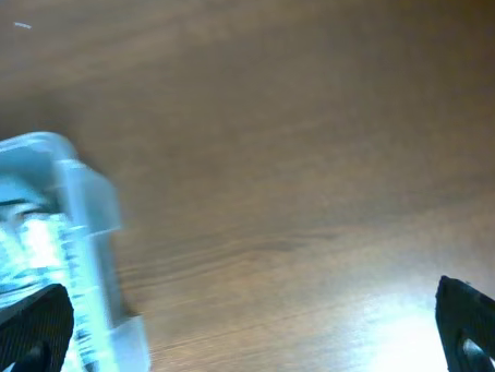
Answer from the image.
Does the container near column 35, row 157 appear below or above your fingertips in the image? The container near column 35, row 157 appears above the fingertips in the image.
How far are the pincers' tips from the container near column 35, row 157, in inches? 11.3 inches from the fingertips.
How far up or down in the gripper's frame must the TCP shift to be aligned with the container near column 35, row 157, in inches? It's 1.8 inches down.
